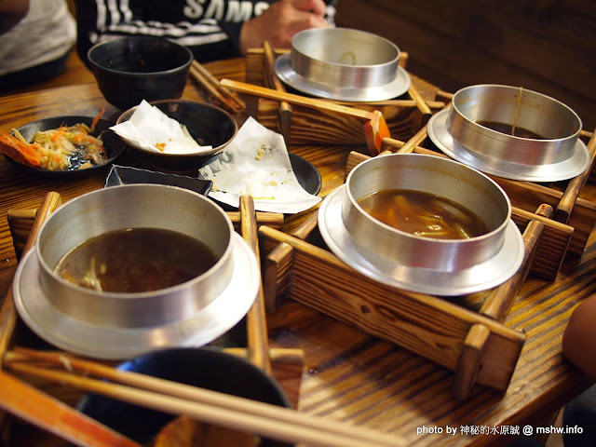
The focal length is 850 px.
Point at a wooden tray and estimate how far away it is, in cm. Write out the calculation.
Position in the image: (343, 127)
Edge pixels: (259, 102), (426, 121)
Span in pixels = √((426 - 259)² + (121 - 102)²) = 168 px
Physical span ≈ 19.1 cm
Distance from the camera = focal length × physical span / span in pixels = 850 × 19.1 / 168 = 96.6 cm
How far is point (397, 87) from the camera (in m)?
0.99
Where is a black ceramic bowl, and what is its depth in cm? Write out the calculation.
Position in the image: (197, 127)
Edge pixels: (116, 123), (237, 128)
Span in pixels = √((237 - 116)² + (128 - 123)²) = 121 px
Physical span ≈ 13.2 cm
Distance from the camera = focal length × physical span / span in pixels = 850 × 13.2 / 121 = 92.7 cm
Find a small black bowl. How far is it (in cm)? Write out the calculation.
Position in the image: (72, 120)
Edge pixels: (6, 156), (123, 142)
Span in pixels = √((123 - 6)² + (156 - 142)²) = 118 px
Physical span ≈ 12.4 cm
Distance from the camera = focal length × physical span / span in pixels = 850 × 12.4 / 118 = 89.3 cm
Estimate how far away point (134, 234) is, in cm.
70.9
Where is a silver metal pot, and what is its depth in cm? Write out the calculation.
Position in the image: (421, 250)
Edge pixels: (320, 208), (521, 249)
Span in pixels = √((521 - 320)² + (249 - 208)²) = 205 px
Physical span ≈ 17.3 cm
Distance from the camera = focal length × physical span / span in pixels = 850 × 17.3 / 205 = 71.7 cm
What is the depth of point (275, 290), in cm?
71.9
